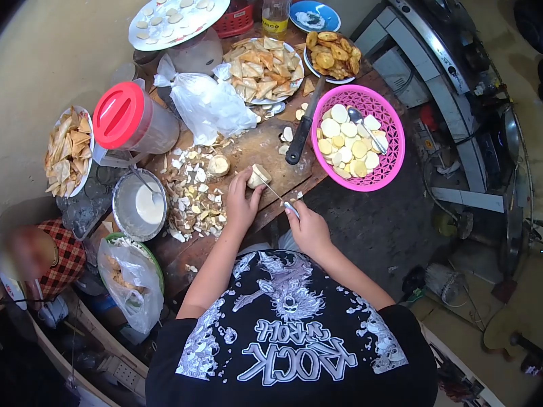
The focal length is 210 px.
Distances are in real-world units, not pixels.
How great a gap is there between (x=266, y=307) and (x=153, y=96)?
608 mm

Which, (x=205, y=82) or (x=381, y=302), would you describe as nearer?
(x=381, y=302)

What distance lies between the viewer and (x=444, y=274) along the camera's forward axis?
4.312 feet

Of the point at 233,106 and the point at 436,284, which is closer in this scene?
the point at 233,106

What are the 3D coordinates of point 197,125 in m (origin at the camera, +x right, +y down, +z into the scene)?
(-0.172, -0.183, 0.442)

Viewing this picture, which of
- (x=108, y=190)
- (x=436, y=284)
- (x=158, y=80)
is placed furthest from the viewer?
(x=436, y=284)

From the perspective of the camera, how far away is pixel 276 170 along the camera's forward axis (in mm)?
517

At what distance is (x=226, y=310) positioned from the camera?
0.806ft

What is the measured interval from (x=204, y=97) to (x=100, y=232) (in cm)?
53.9

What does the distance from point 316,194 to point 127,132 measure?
1170 millimetres

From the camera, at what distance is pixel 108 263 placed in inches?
15.57

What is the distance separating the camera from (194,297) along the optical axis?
1.175 ft

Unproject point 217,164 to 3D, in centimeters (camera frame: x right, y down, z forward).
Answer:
(-12.1, -8.9, 45.8)

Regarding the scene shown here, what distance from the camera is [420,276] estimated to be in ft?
4.96

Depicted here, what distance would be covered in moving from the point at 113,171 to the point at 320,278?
561 millimetres

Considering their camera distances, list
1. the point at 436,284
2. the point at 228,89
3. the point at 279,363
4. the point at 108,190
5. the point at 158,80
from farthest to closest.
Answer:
the point at 436,284 → the point at 108,190 → the point at 228,89 → the point at 158,80 → the point at 279,363

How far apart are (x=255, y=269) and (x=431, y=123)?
1617 mm

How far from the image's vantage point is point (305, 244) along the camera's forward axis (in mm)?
401

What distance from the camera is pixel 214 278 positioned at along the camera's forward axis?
0.39m

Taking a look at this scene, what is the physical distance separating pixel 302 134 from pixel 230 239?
265mm

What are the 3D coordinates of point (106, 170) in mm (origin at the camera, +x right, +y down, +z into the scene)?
(-424, -84, 407)

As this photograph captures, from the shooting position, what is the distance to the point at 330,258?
1.265 ft

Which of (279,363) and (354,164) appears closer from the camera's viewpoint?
(279,363)
